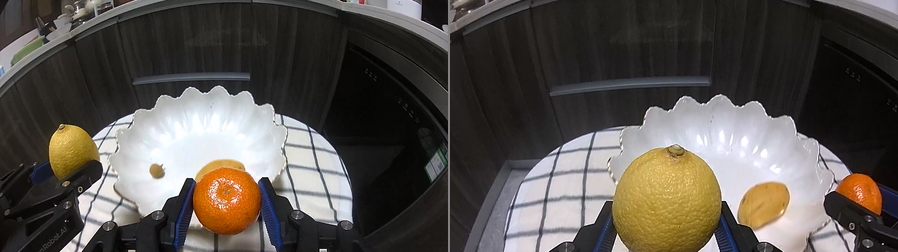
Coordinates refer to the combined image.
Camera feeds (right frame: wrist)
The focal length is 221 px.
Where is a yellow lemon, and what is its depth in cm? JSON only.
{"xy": [667, 205], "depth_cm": 7.9}
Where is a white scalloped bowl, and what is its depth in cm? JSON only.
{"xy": [754, 135], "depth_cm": 34.8}
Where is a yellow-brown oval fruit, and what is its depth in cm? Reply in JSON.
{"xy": [764, 203], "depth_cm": 23.7}
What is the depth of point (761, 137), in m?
0.341
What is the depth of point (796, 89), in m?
0.760
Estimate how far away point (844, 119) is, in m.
0.537
